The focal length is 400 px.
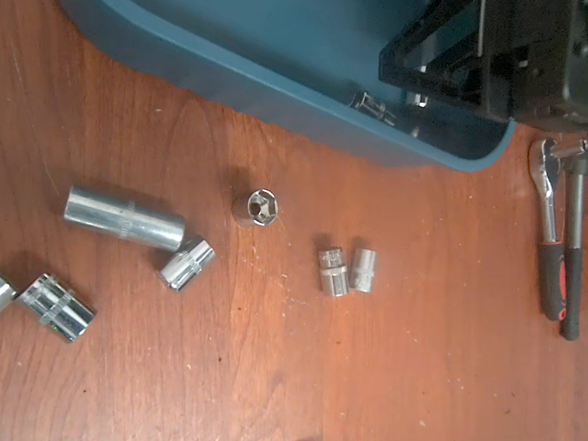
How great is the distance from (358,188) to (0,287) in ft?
0.622

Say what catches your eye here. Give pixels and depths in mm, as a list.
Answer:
- hammer (574, 249): 371 mm
- ratchet (547, 213): 356 mm

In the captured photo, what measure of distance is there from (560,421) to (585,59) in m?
0.362

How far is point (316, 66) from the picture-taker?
24.2 centimetres

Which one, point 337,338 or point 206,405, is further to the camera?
point 337,338

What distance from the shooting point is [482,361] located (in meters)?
0.316

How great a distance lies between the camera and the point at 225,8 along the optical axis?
21.5 centimetres

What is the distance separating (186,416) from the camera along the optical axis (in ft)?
0.655

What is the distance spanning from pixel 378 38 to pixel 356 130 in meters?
0.115

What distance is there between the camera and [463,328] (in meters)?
0.306

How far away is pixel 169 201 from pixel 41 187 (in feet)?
0.173

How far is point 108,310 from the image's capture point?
0.607 ft

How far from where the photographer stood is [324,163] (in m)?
0.246

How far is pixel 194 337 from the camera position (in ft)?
0.666

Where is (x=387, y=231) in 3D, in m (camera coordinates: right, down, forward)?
(0.063, 0.008, 0.270)

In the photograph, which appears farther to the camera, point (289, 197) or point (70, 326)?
point (289, 197)

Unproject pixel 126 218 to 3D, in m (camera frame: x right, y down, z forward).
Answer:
(-0.071, 0.000, 0.174)
